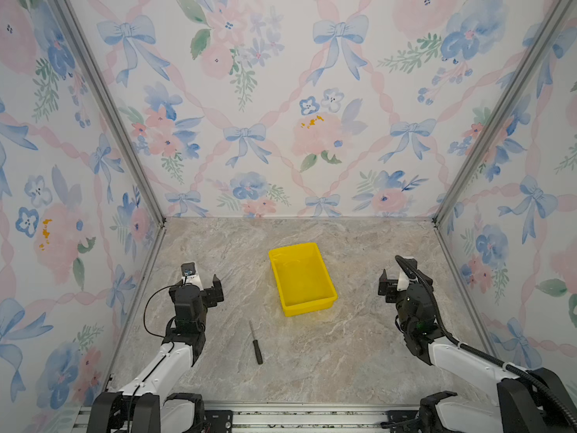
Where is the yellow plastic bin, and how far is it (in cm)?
(308, 288), 100.1 cm
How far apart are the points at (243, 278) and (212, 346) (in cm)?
25.9
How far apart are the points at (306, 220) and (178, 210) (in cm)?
54.3
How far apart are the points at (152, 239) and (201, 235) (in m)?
0.225
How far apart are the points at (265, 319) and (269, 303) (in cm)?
6.1
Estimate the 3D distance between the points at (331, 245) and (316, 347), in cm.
41.3
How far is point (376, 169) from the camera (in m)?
1.083
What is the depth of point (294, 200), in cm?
119.6
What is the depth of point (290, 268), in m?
1.076
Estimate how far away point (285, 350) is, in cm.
88.5
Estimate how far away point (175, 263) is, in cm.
109.1
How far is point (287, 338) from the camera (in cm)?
90.7
